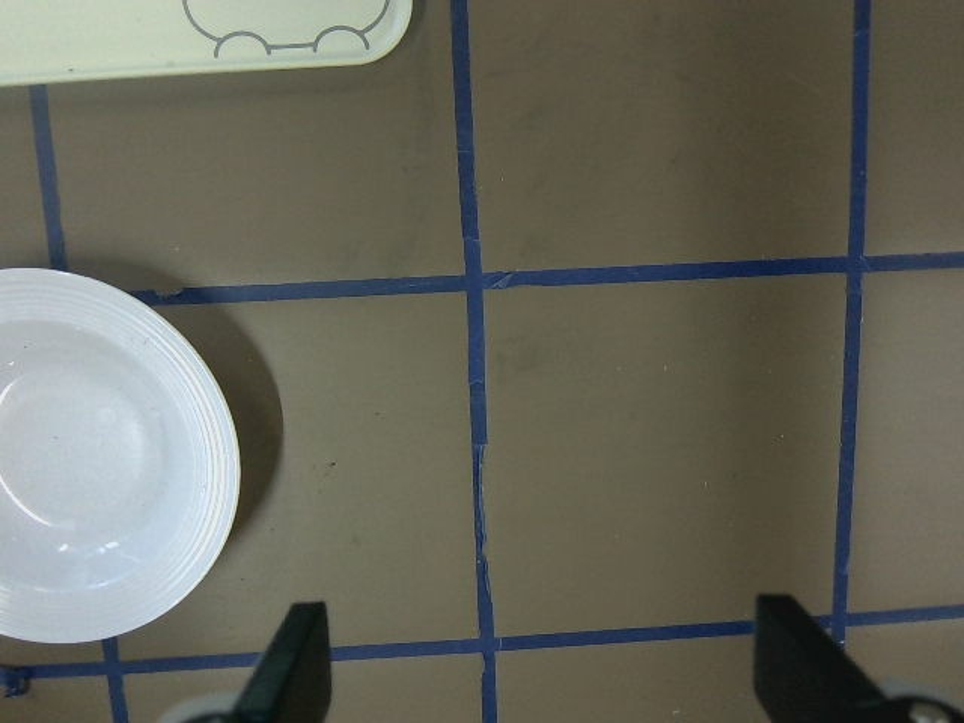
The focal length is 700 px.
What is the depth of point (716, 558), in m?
0.461
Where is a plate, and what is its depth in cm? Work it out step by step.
Location: (122, 467)
Endpoints: (119, 291), (119, 633)
Apparent size = 633 - 291 = 342 px
Actual size: about 20.6 cm
Distance from the camera = focal length * actual size / apparent size = 700 * 20.6 / 342 = 42.2 cm
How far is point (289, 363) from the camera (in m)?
0.430
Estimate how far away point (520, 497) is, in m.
0.449
